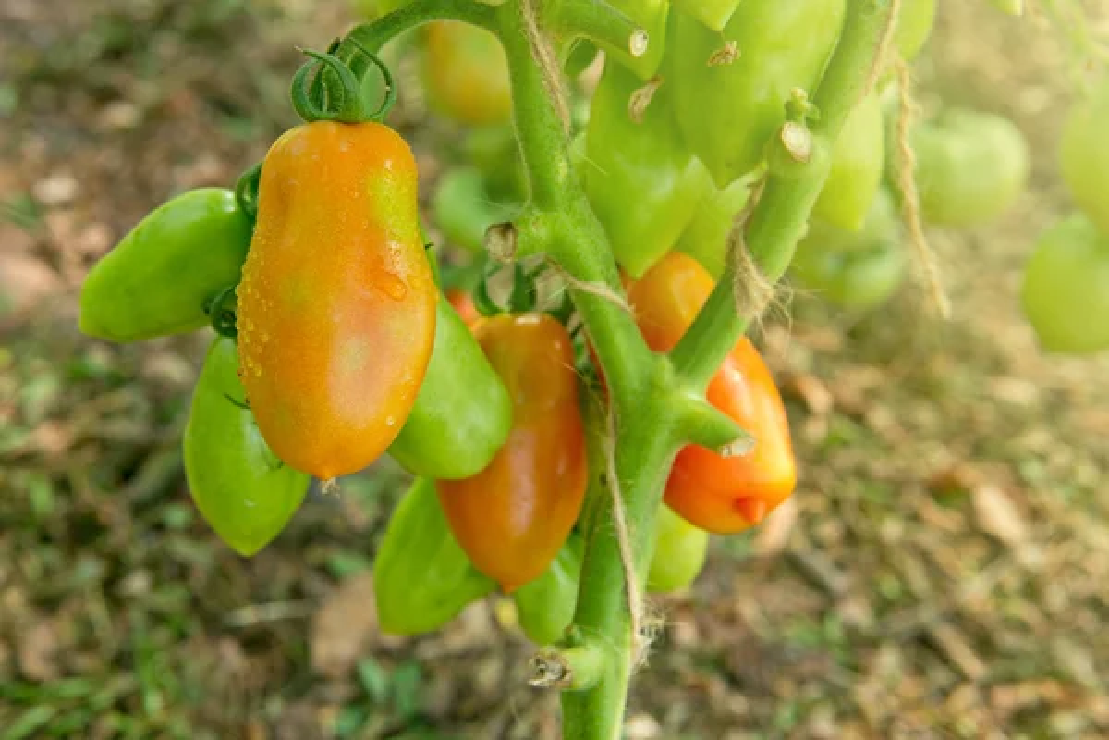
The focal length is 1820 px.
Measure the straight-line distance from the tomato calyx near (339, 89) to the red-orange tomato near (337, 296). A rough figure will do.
The segment joining the tomato calyx near (339, 89) and the red-orange tomato near (337, 296) has a length of 52 mm.
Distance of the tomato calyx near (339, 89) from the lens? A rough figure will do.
The depth of the tomato calyx near (339, 89) is 427 mm.
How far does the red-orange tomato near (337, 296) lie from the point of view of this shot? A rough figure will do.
The red-orange tomato near (337, 296) has a depth from the camera of 411 mm.
